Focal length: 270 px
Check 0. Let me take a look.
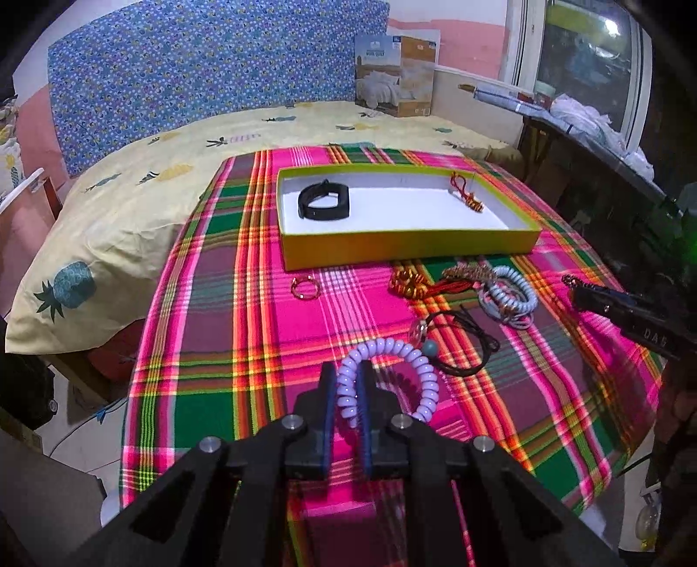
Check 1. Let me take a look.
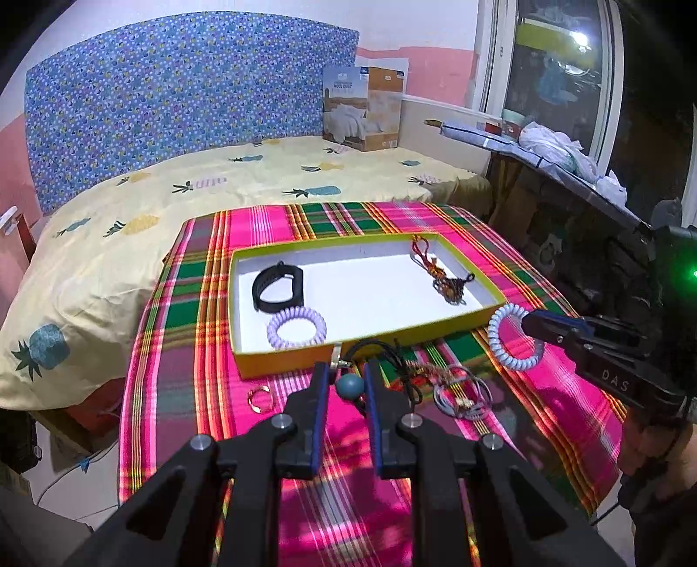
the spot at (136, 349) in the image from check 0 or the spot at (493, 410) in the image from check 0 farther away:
the spot at (136, 349) in the image from check 0
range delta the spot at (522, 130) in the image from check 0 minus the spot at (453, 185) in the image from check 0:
60.1 cm
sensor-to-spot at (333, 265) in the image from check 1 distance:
32.7 cm
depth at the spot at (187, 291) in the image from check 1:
26.7 cm
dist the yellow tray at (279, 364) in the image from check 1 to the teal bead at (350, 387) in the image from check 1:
10.2 cm
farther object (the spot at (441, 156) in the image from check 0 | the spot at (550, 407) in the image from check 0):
the spot at (441, 156) in the image from check 0
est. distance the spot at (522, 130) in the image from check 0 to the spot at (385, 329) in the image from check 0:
143.8 cm
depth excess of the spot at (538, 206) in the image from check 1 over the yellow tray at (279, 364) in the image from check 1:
85.5 cm
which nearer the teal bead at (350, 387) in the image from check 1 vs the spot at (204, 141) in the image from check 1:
the teal bead at (350, 387) in the image from check 1
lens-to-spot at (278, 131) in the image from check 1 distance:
130.7 cm
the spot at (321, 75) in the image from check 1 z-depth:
120.3 cm
